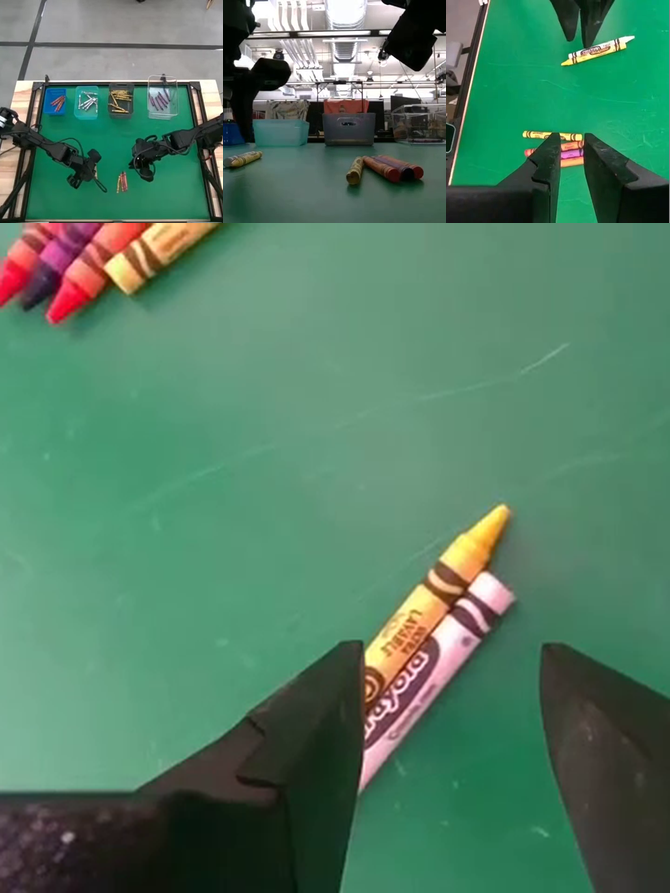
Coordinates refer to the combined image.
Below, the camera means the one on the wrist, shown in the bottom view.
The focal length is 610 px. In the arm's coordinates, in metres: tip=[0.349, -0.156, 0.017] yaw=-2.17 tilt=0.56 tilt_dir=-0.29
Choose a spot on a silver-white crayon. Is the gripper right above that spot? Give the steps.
Silver-white crayon: pixel (428, 685)
Going straight down, the gripper lands at: (463, 669)
Error right in the picture: about -0.006 m
Error up in the picture: about -0.003 m
Picture right, in the arm's axes = (cos(yaw), sin(yaw)) = (cos(-2.17), sin(-2.17)) = (-0.564, -0.826)
Picture up, in the arm's axes = (-sin(yaw), cos(yaw)) = (0.826, -0.564)
Move = error right * picture right + error up * picture up = -0.006 * (-0.564, -0.826) + (-0.003) * (0.826, -0.564) = (0.001, 0.007) m
Target = tip + move = (0.349, -0.156) + (0.001, 0.007) = (0.350, -0.149) m
Distance to move = sqrt(0.001^2 + 0.007^2) = 0.007 m
Lined up (within 0.02 m)? 0.007 < 0.02, so yes
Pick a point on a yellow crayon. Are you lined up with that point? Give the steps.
Yellow crayon: pixel (438, 586)
Going straight down, the gripper lands at: (463, 669)
Error right in the picture: about -0.005 m
Error up in the picture: about 0.017 m
Picture right, in the arm's axes = (cos(yaw), sin(yaw)) = (cos(-2.17), sin(-2.17)) = (-0.564, -0.826)
Picture up, in the arm's axes = (-sin(yaw), cos(yaw)) = (0.826, -0.564)
Move = error right * picture right + error up * picture up = -0.005 * (-0.564, -0.826) + 0.017 * (0.826, -0.564) = (0.017, -0.005) m
Target = tip + move = (0.349, -0.156) + (0.017, -0.005) = (0.366, -0.161) m
Distance to move = sqrt(0.017^2 + (-0.005)^2) = 0.018 m
Lined up (within 0.02 m)? 0.018 < 0.02, so yes
